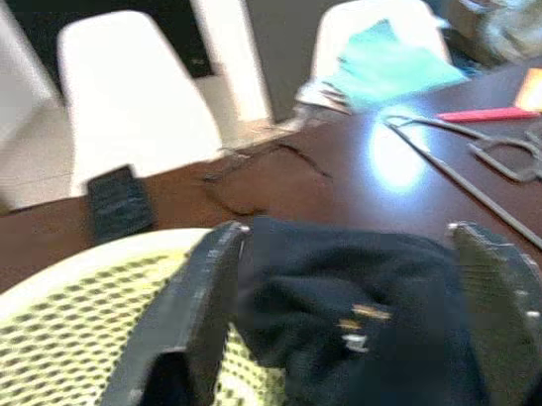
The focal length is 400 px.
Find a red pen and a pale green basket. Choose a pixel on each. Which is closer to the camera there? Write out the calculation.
Red pen: at (511, 112), depth: about 53.7 cm
Pale green basket: at (69, 319), depth: about 28.8 cm
Depths: 28.8 < 53.7
Closer to the camera: pale green basket
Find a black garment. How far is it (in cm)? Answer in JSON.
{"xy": [304, 280], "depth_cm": 22.8}
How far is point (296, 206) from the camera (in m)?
0.454
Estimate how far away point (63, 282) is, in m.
0.284
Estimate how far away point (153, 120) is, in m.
1.065
